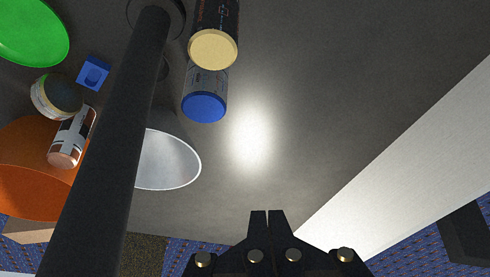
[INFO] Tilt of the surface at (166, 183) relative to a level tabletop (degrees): 70
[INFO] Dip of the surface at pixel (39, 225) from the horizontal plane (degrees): 90
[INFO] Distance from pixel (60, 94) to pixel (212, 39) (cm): 34.2
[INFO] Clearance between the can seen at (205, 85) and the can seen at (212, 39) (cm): 5.4
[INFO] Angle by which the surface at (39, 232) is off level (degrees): 1
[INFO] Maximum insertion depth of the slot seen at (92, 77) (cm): 1.4
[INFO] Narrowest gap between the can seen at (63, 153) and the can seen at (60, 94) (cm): 1.1
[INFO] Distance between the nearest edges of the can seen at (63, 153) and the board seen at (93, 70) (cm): 6.2
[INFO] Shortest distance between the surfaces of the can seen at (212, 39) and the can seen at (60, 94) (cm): 28.9
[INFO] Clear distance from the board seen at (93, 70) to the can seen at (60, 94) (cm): 1.2
